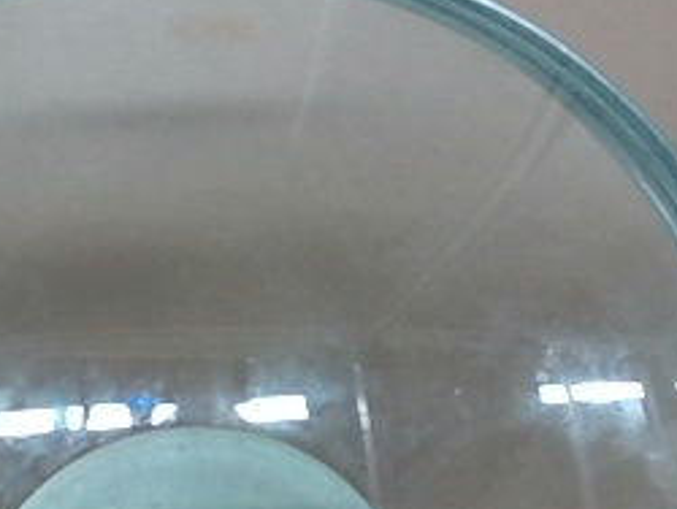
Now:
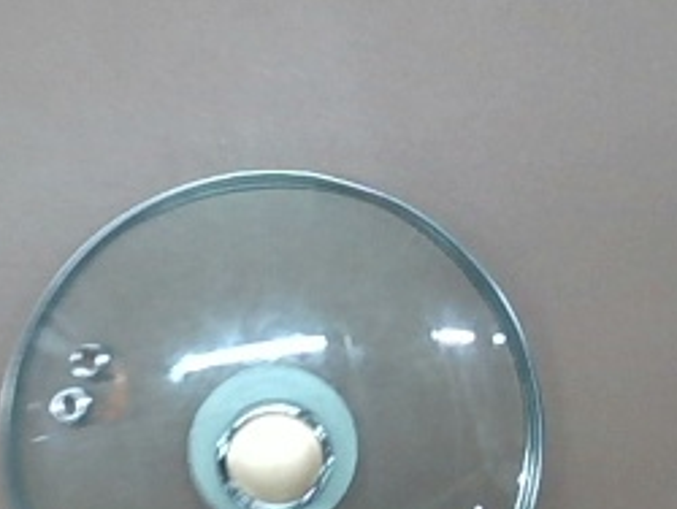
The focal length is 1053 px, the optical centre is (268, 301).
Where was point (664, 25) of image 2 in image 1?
[540, 13]
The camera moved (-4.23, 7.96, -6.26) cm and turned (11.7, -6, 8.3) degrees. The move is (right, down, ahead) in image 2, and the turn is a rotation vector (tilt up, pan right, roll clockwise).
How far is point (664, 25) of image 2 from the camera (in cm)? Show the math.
Match in image 1: (540, 13)
Lens distortion: small
With the camera's turn undone = (540, 13) rotated by (-11.7, 6, -8.3) degrees = (619, 186)
Disparity in y = 186 − 25 = 161 px
Pixels from centre = 186 − 301 = -115 px
Depth = (focal length × move down − pixels from centre × move ahead) ÷ disparity = (1053 × 7.96 − (-115) × (-6.26)) ÷ 161 = (8381.88 − 719.9) ÷ 161 = 7661.98 ÷ 161 = 47.6 cm
